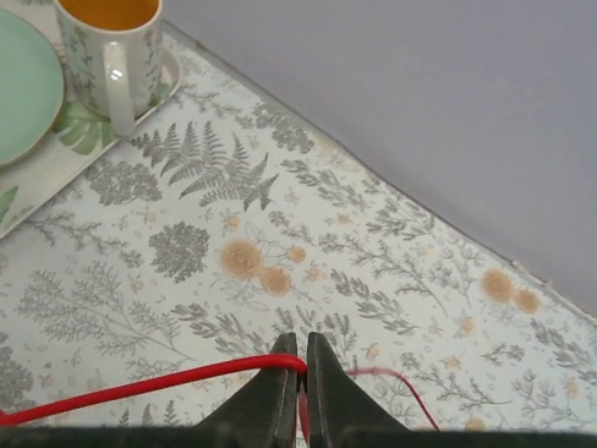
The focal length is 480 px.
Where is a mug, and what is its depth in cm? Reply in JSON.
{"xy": [114, 44], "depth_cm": 39.5}
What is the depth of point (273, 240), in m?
0.498
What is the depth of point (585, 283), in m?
0.544
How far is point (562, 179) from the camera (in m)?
0.459
